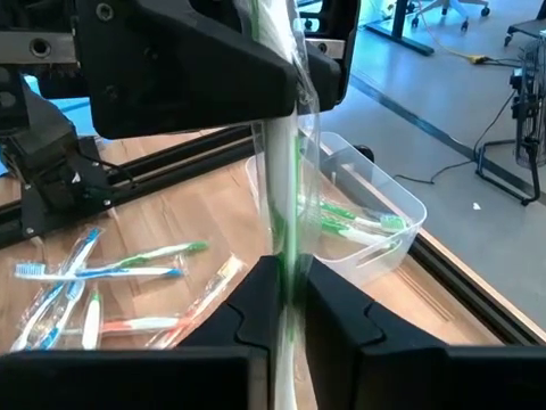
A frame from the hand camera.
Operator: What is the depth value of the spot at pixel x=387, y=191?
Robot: 44 cm
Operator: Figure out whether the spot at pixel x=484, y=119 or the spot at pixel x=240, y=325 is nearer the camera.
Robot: the spot at pixel x=240, y=325
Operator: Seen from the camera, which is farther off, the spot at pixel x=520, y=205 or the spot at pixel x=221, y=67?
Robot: the spot at pixel x=520, y=205
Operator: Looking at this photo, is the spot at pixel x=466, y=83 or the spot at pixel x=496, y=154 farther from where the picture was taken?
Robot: the spot at pixel x=466, y=83
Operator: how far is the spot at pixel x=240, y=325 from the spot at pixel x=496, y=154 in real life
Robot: 219 cm
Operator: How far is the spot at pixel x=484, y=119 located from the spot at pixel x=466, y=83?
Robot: 44 cm
